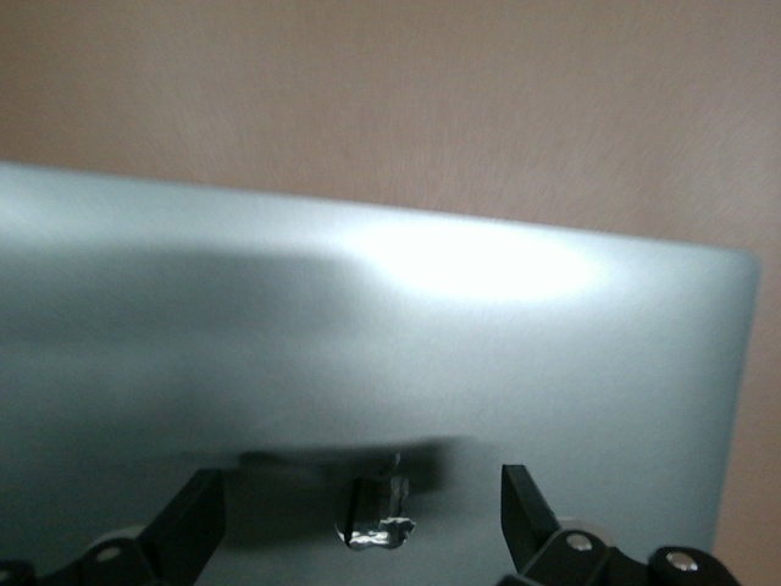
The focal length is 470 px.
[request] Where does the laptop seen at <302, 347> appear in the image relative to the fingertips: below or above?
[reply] The laptop seen at <302, 347> appears above the fingertips in the image.
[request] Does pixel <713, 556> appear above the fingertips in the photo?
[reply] No.
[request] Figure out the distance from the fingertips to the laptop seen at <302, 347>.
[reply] Right now, the laptop seen at <302, 347> is 5.0 centimeters from the gripper tips.
